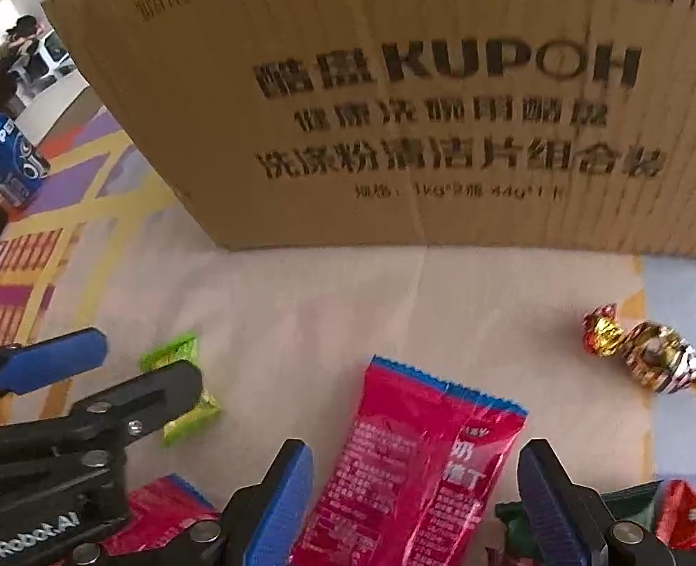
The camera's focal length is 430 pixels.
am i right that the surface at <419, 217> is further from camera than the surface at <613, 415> yes
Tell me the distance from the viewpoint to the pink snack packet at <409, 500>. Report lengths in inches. about 4.4 inches
